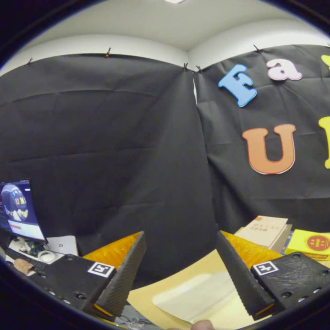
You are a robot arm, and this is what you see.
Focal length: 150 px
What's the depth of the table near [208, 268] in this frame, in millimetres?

433

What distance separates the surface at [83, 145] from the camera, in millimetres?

680

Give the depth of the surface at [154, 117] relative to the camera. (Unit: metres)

0.856

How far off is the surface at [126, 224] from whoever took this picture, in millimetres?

771

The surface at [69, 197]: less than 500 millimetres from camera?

no

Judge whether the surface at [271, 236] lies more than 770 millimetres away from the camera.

no

